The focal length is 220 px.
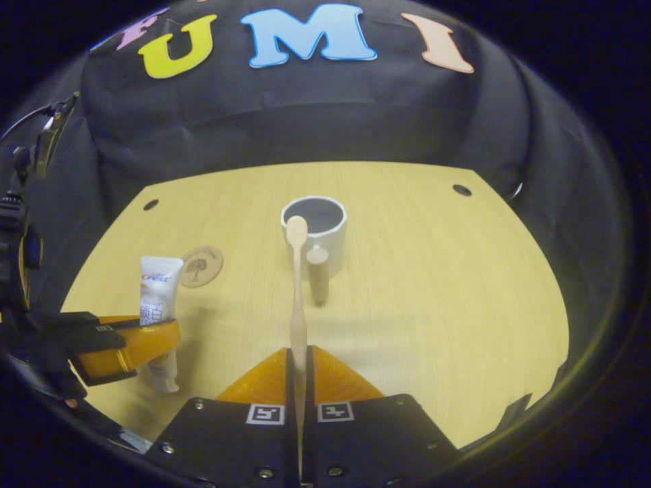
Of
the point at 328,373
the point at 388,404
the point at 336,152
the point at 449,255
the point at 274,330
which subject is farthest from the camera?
the point at 336,152

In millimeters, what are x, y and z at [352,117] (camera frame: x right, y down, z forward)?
(89, -406, 522)

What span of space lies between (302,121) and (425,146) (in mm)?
379

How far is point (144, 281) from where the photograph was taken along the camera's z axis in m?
0.147

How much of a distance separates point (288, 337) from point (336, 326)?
0.061 metres

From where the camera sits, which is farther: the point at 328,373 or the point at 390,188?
the point at 390,188

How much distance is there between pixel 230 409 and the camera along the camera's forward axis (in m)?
0.056

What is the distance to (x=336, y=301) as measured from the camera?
0.279 m

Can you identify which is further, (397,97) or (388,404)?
(397,97)

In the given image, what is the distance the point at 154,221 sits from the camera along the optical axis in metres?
0.414

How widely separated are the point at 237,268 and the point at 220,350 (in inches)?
5.79

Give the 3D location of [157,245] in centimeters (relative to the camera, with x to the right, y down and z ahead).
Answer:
(-34.1, 0.1, 35.1)

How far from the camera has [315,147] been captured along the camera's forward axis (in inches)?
23.65

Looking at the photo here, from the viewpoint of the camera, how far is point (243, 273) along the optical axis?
31.1cm

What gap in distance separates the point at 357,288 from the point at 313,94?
571 mm

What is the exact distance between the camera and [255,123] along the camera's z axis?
0.532 m

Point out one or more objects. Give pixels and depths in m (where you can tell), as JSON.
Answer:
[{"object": "white cup", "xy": [315, 234]}, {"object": "coaster", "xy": [202, 266], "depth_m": 0.313}, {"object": "toothpaste", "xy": [159, 284], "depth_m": 0.152}, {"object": "pale toothbrush", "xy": [296, 284]}, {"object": "light wooden desktop", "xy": [439, 284], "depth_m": 0.290}]

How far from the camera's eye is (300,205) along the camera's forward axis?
0.970ft
